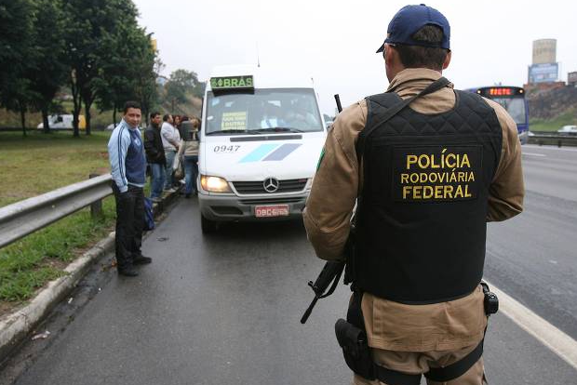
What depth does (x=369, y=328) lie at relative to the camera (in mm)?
1689

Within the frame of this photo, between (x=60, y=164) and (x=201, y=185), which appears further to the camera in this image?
(x=60, y=164)

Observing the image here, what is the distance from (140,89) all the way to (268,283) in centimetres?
2924

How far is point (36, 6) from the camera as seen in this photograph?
26.0 m

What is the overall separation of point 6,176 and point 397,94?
14384 millimetres

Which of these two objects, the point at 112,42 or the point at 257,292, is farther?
the point at 112,42

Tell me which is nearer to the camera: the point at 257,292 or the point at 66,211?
the point at 257,292

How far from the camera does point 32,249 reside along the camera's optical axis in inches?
219

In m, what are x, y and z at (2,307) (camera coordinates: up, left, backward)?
(-0.93, 2.32, -3.97)

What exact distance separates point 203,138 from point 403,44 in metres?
5.67

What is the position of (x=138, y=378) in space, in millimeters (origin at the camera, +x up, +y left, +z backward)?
(-1181, 955, -3090)

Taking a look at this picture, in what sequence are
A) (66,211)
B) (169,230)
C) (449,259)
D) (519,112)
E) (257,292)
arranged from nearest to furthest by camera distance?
(449,259) < (257,292) < (66,211) < (169,230) < (519,112)

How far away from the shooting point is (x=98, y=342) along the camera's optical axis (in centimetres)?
363

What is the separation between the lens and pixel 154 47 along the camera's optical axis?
35.1 meters

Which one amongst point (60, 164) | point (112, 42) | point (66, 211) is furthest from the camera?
point (112, 42)

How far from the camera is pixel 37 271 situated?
191 inches

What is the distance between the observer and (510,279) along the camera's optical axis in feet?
15.2

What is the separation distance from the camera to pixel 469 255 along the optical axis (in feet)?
5.63

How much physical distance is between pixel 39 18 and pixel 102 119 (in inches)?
1761

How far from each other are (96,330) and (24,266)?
1.65 metres

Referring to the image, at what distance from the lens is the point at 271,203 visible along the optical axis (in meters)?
6.06

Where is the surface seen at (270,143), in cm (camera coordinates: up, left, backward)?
(68, 25, -659)

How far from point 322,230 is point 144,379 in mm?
1990
